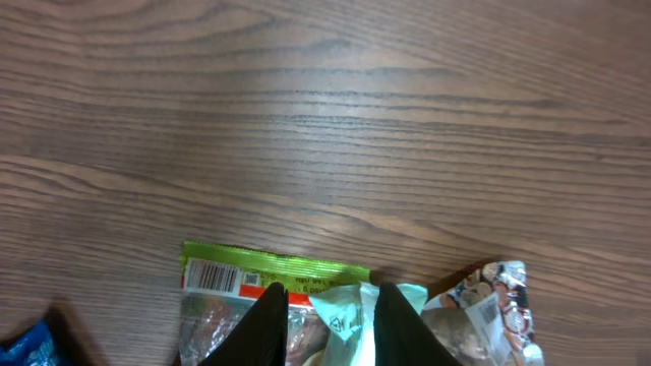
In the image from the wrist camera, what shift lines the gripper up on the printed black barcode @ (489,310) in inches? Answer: right: 5.3, down: 5.5
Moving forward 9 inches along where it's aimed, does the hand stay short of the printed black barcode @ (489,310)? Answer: No.
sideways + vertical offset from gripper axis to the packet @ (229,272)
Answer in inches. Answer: left: 2.7, down: 3.4
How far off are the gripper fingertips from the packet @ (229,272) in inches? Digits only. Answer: 6.1
